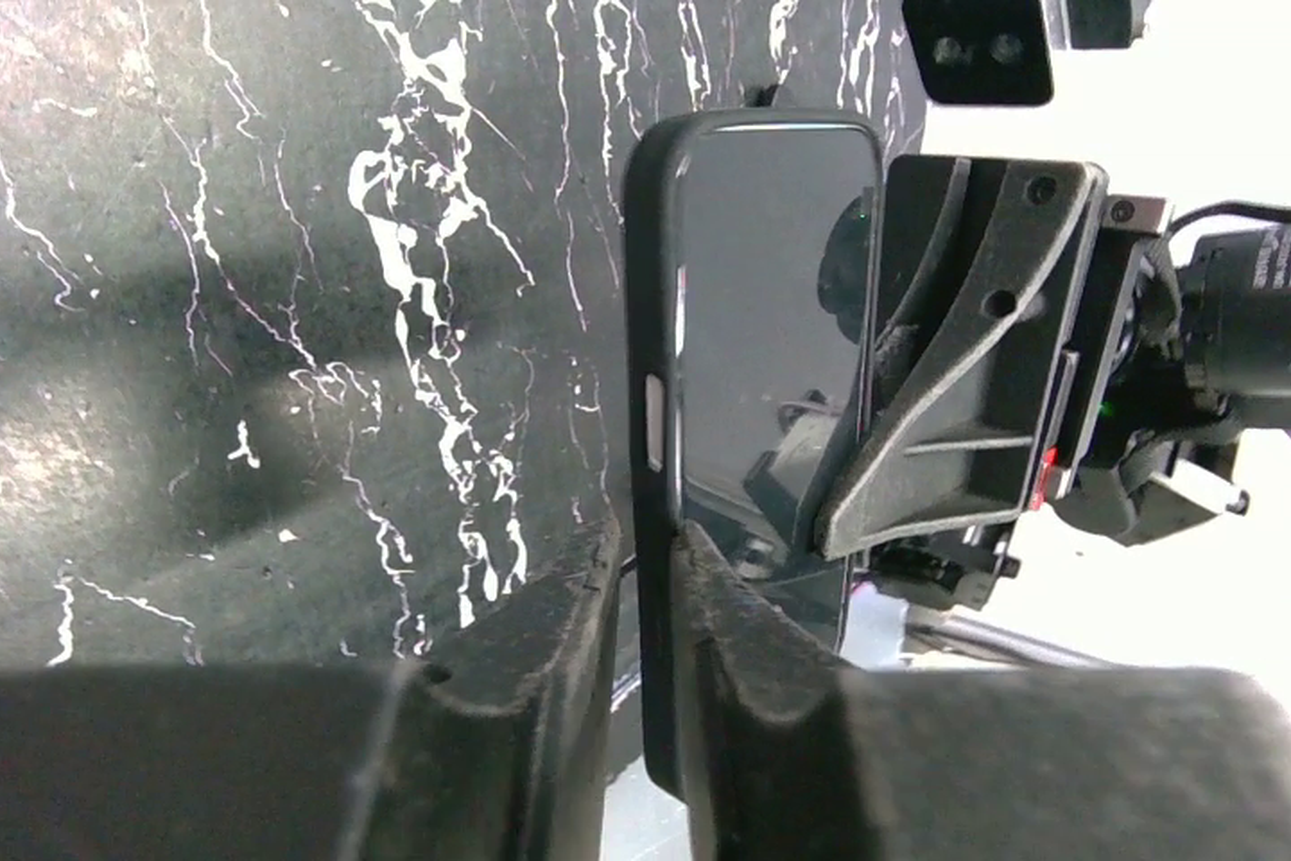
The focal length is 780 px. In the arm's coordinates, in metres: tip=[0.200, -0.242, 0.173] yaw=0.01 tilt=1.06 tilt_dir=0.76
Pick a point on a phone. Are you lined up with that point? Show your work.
Phone: pixel (753, 183)
Going straight down, the gripper lands at: (242, 419)
Error right in the image ≈ 0.021 m
Error up in the image ≈ 0.064 m
Image right, in the arm's axes = (cos(yaw), sin(yaw)) = (cos(0.01), sin(0.01)) = (1.000, 0.010)
Image up, in the arm's axes = (-sin(yaw), cos(yaw)) = (-0.010, 1.000)
Move = error right × image right + error up × image up = 0.021 × (1.000, 0.010) + 0.064 × (-0.010, 1.000) = (0.020, 0.064) m
New position = tip + move = (0.200, -0.242) + (0.020, 0.064) = (0.220, -0.178) m
Length of the move = √(0.020² + 0.064²) = 0.067 m
Lined up (within 0.02 m)? 0.067 ≥ 0.02, so no
